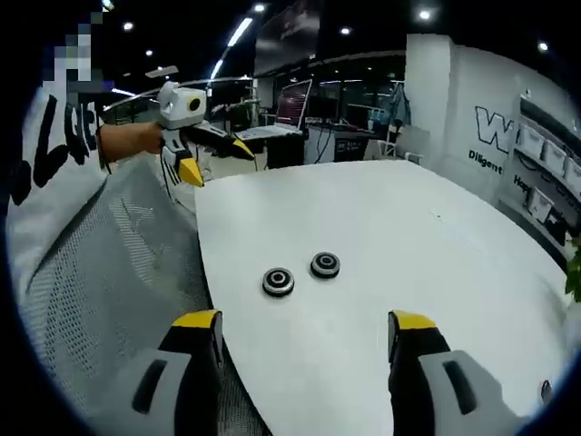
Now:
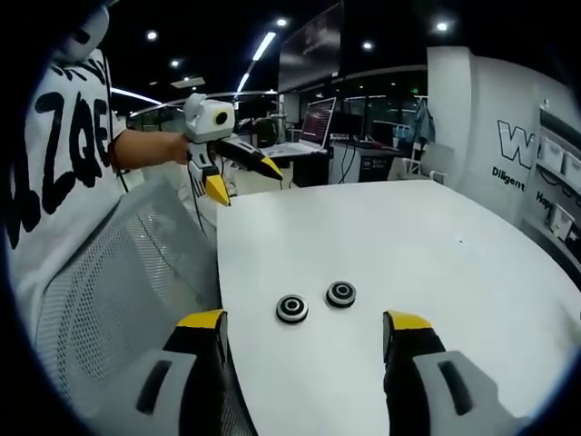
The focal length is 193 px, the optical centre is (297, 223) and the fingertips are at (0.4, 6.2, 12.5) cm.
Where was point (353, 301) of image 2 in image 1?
[338, 271]
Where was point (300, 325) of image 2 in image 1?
[288, 297]
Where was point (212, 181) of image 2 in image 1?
[186, 164]
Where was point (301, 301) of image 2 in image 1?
[287, 273]
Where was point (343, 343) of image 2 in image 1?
[333, 314]
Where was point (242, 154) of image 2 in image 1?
[215, 139]
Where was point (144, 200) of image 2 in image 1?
[124, 182]
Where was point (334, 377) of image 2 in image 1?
[328, 350]
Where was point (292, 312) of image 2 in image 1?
[279, 285]
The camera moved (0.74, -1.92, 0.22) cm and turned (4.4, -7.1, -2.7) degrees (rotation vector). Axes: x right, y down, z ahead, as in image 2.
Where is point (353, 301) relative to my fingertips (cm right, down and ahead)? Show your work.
Same point in image 1: (338, 271)
Lens distortion: too large to triangulate
Depth: about 25.4 cm
Right of the camera: about 8.1 cm
Down from the camera: about 11.2 cm
Offset = (right, down, depth) - fingertips = (8.1, 11.2, 25.4) - (0.4, 6.2, 12.5) = (7.7, 5.0, 12.9) cm
Between the fingers? no
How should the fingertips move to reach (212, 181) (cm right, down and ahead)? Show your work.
Same point in image 1: (186, 164)
Lens distortion: too large to triangulate
Depth: about 24.3 cm
Right of the camera: about -11.7 cm
Down from the camera: about -5.8 cm
Offset = (right, down, depth) - fingertips = (-11.7, -5.8, 24.3) - (0.4, 6.2, 12.5) = (-12.1, -12.0, 11.8) cm
Between the fingers? no
